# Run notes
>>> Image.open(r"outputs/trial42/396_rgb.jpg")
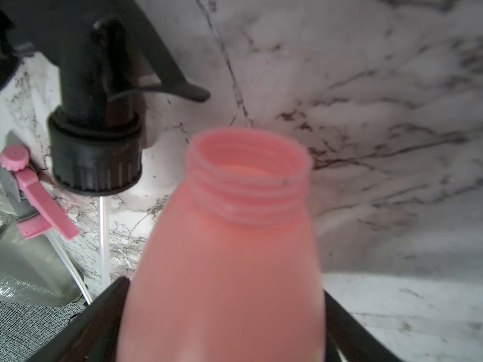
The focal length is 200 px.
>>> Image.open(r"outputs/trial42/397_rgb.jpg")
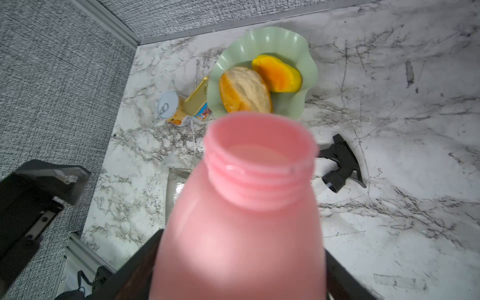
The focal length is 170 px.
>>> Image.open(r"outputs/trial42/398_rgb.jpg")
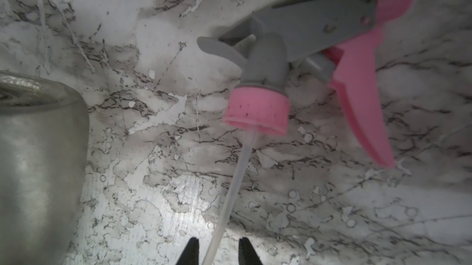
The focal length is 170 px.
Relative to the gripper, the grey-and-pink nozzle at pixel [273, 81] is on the right.
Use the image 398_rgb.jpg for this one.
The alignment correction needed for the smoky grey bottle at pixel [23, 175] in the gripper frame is 10.7 centimeters to the left and 3.5 centimeters up.
